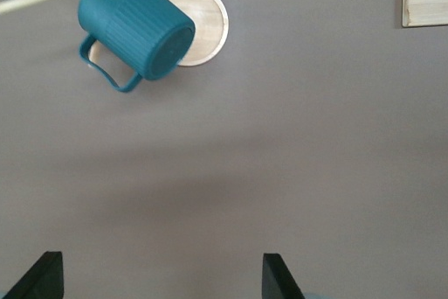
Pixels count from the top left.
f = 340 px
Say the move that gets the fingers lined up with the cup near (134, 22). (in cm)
3.8 centimeters to the left; 15.0 centimeters up.
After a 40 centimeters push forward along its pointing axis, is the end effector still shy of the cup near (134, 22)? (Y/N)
N.
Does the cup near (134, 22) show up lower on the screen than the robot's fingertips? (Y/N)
N.
